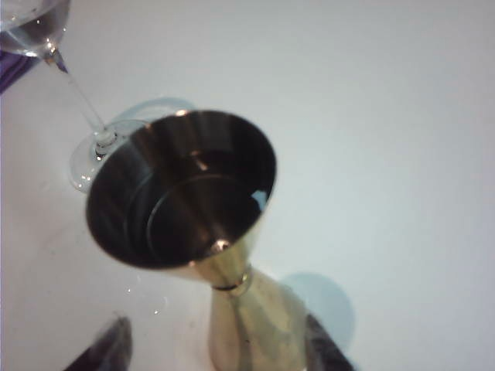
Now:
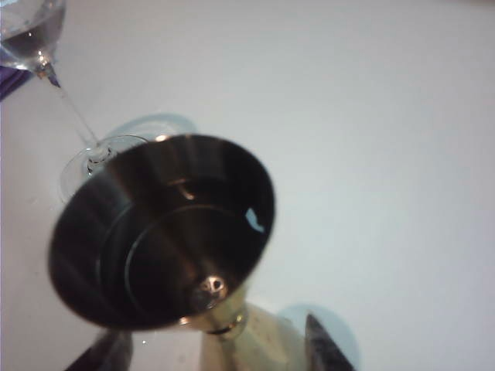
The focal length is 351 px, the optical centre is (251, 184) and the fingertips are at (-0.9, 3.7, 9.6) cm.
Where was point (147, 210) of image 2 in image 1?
[165, 178]
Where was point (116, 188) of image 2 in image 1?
[140, 157]
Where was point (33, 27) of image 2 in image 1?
[41, 14]
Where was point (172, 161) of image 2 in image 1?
[187, 135]
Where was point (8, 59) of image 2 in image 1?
[17, 47]
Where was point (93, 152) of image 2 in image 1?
[101, 136]
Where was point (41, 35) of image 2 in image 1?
[49, 23]
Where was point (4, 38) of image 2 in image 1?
[13, 26]
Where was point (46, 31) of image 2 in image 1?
[54, 18]
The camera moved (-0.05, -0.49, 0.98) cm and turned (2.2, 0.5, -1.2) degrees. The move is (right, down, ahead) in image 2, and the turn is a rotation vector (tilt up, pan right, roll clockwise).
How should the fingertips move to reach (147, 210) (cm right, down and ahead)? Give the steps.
Same point in image 1: (165, 178)
Lens distortion: small
Corrected for the turn = (165, 178) rotated by (-2.2, -0.5, 1.2) degrees = (162, 190)
Parallax in y = 190 − 210 = -20 px
Pixels from centre = 190 − 184 = 6 px
Depth = (focal length × move down − pixels from centre × move ahead) ÷ parallax = (351 × (-0.49) − 6 × 0.98) ÷ (-20) = (-171.99 − 5.88) ÷ (-20) = -177.87 ÷ (-20) = 8.9 cm
Right of the camera = (x − centre x) × depth ÷ focal length = (147 − 251) × 8.9 ÷ 351 = -2.6 cm
Down from the camera = (y − centre y) × depth ÷ focal length = (210 − 184) × 8.9 ÷ 351 = 0.7 cm
Offset = (right, down, depth) − fingertips = (-2.6, 0.7, 8.9) − (-0.9, 3.7, 9.6) = (-1.7, -3.0, -0.7) cm
Would closing now pinch that exact spot? no
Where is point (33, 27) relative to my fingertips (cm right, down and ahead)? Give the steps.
Same point in image 1: (41, 14)
Lens distortion: small
Corrected for the turn = (41, 14) rotated by (-2.2, -0.5, 1.2) degrees = (44, 25)
Parallax in x = 44 − 33 = 11 px
Pixels from centre = 44 − 251 = -207 px
Depth = (focal length × move right − pixels from centre × move ahead) ÷ parallax = (351 × (-0.05) − (-207) × 0.98) ÷ 11 = (-17.55 − (-202.86)) ÷ 11 = 185.31 ÷ 11 = 16.8 cm
Right of the camera = (x − centre x) × depth ÷ focal length = (33 − 251) × 16.8 ÷ 351 = -10.4 cm
Down from the camera = (y − centre y) × depth ÷ focal length = (27 − 184) × 16.8 ÷ 351 = -7.5 cm
Offset = (right, down, depth) − fingertips = (-10.4, -7.5, 16.8) − (-0.9, 3.7, 9.6) = (-9.5, -11.2, 7.2) cm
Would closing now pinch that exact spot? no
